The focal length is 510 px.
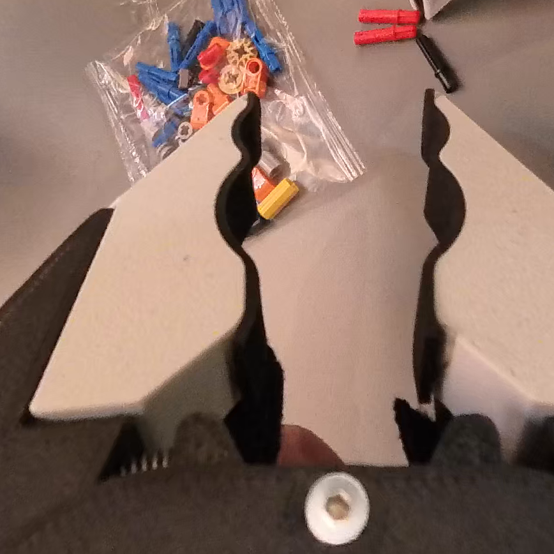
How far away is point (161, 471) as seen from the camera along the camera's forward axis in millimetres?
60

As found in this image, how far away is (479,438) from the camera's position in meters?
0.061

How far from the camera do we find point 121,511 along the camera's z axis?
0.058 metres

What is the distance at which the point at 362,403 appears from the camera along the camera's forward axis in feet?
0.626

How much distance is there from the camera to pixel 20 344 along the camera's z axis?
0.078 metres

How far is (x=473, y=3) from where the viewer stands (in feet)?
0.527

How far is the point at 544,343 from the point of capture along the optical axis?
0.069 metres

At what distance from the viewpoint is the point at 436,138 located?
0.365 feet
